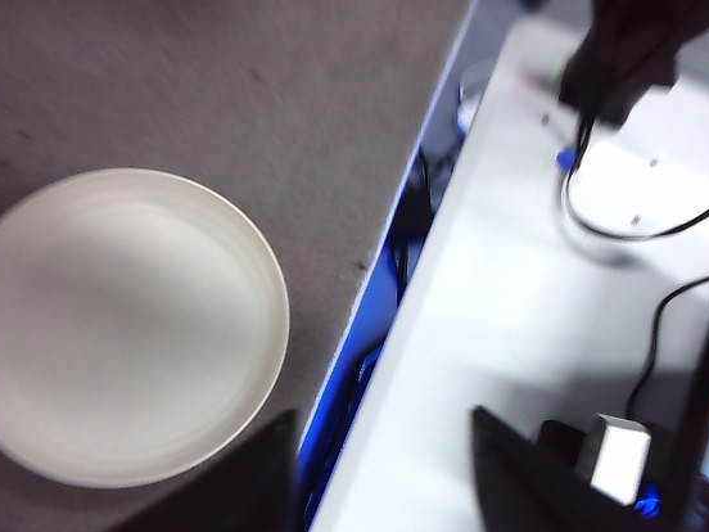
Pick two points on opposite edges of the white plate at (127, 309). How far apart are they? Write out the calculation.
Actual size ≈ 20.1 cm
Edges: (127, 170), (127, 485)
Apparent size = 485 - 170 = 315 px
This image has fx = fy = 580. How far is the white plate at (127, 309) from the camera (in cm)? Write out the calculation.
Distance from the camera = focal length × actual size / apparent size = 580 × 20.1 / 315 = 37.0 cm
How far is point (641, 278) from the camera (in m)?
0.439
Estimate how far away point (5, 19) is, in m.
0.415
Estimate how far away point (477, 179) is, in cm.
44.2
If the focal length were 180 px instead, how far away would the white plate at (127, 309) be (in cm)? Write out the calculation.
Distance from the camera = focal length × actual size / apparent size = 180 × 20.1 / 315 = 11.5 cm
